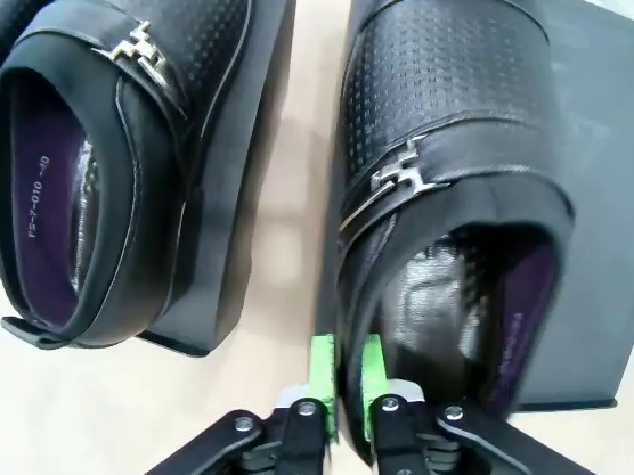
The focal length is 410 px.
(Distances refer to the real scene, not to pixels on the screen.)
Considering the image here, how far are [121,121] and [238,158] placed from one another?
0.261ft

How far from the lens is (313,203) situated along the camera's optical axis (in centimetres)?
28.9

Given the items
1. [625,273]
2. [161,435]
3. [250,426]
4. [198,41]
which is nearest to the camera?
[250,426]

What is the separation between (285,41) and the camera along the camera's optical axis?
0.207 metres

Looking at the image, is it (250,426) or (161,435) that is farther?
(161,435)

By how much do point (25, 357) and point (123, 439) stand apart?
11.6cm

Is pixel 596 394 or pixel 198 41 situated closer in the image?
pixel 198 41

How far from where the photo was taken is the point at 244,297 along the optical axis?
0.283 metres

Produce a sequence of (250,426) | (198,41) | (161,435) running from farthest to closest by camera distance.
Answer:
1. (161,435)
2. (198,41)
3. (250,426)

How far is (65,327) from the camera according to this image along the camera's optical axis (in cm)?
13.0

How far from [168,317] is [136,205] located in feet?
0.334

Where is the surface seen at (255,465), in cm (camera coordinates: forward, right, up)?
(9.3, -1.6, -5.8)

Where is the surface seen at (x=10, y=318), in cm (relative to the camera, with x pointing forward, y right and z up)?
(12.6, -11.9, -3.1)

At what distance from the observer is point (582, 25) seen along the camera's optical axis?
0.178m

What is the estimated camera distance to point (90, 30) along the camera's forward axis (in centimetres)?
11.9

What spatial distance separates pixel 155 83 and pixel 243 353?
20.3 cm

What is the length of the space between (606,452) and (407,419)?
0.330 metres

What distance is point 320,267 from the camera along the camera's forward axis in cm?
26.6

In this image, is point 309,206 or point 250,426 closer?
point 250,426

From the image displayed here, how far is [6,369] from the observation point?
288 mm

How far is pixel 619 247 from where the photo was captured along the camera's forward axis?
198mm

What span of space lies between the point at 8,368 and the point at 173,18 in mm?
338

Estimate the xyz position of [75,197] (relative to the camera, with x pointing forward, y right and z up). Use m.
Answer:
(0.175, -0.116, 0.019)
